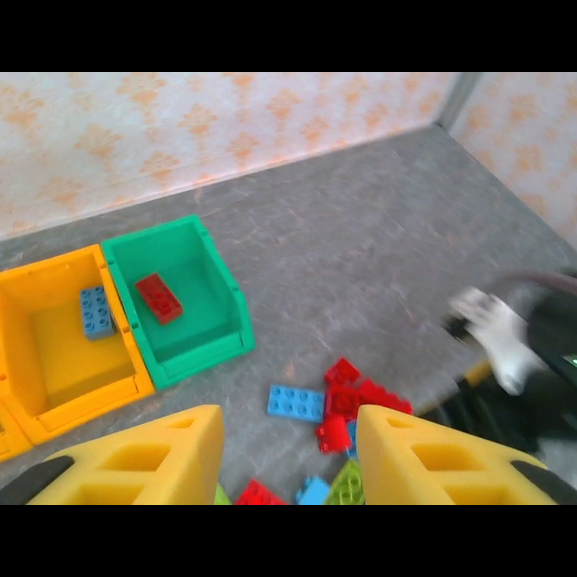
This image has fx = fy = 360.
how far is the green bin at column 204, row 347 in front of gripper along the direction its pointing 25.8 cm
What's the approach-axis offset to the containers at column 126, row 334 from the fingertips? 23.3 cm
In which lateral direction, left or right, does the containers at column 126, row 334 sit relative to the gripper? Left
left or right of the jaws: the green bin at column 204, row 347 Left
